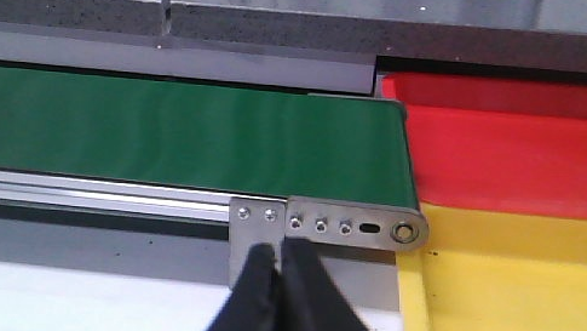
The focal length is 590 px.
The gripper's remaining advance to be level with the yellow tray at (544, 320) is 0.20 metres.
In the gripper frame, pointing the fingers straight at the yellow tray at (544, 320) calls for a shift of 0.15 metres right and 0.16 metres down.
